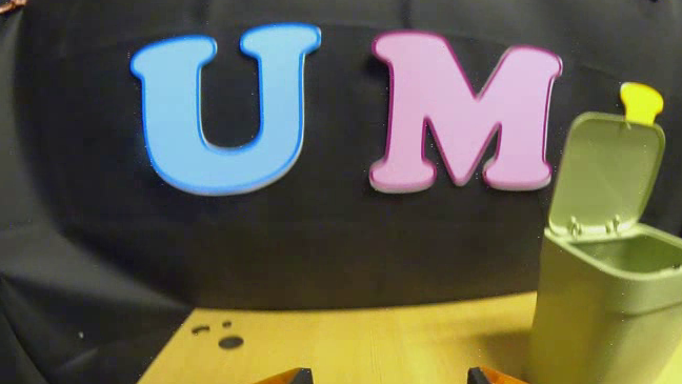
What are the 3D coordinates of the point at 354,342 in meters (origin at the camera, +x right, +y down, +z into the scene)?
(0.018, 0.316, 0.570)

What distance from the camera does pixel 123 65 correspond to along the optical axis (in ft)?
1.598

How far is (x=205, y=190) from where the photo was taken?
22.05 inches

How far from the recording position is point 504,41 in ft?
1.642

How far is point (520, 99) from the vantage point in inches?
20.60

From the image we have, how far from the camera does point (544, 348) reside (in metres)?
0.367

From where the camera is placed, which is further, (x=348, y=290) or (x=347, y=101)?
(x=348, y=290)

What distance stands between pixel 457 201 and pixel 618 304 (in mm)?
373

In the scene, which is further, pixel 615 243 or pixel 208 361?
pixel 208 361

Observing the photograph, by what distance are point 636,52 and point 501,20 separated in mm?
368

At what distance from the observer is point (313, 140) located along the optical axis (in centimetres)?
55.4

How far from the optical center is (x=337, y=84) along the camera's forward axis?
527 mm

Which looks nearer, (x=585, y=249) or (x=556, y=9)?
(x=585, y=249)

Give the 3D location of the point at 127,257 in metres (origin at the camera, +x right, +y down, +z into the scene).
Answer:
(-0.461, 0.140, 0.606)

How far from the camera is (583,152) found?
0.378 metres

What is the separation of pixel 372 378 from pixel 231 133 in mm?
507

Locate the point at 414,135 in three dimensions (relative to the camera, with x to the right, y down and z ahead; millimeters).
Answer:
(120, -110, 550)

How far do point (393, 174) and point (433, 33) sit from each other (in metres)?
0.291

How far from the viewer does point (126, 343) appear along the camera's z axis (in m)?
0.645

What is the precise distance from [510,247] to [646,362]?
391 mm

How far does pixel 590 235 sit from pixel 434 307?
0.390 m
